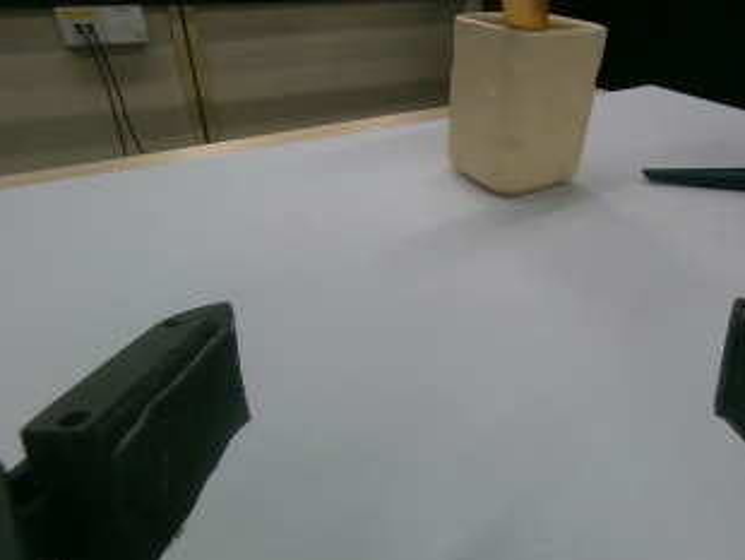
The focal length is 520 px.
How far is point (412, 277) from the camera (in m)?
0.284
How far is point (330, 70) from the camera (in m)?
1.563
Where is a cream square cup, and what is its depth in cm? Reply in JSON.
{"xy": [525, 73], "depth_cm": 32.0}
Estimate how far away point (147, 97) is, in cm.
130.2
